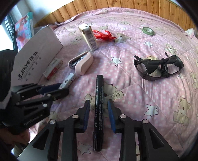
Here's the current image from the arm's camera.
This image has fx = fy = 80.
point 89,87 depth estimate	14.8 cm.
the black marker seen at 98,105 camera range	11.6 cm.
the tube seen at 68,79 distance from lens	15.9 cm.
depth offset point 129,20 relative to point 125,62	12.6 cm.
point 65,20 farther than point 78,29 by	18.0 cm.
point 109,111 or point 59,35 farther away	Point 59,35.
